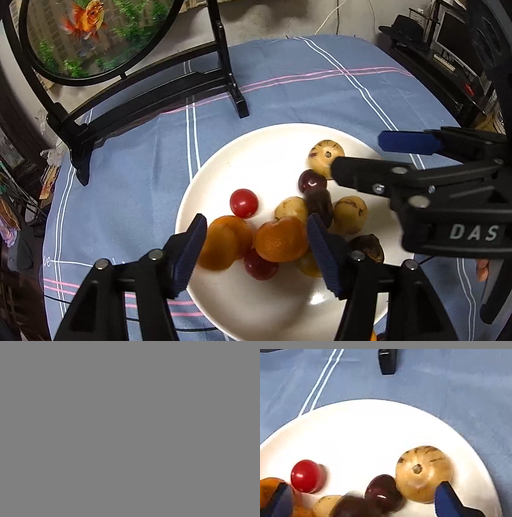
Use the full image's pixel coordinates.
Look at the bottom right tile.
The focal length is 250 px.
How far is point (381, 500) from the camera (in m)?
0.188
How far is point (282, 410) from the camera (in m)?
0.323
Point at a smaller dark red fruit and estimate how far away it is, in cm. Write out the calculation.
Position in the image: (383, 493)
Endpoints: (370, 481), (400, 505)
Size in the image = √((400 - 370)² + (505 - 481)²) = 38 px
Physical size ≈ 3.1 cm
Distance from the camera = focal length × physical size / size in the image = 250 × 3.1 / 38 = 20.4 cm
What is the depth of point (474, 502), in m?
0.168
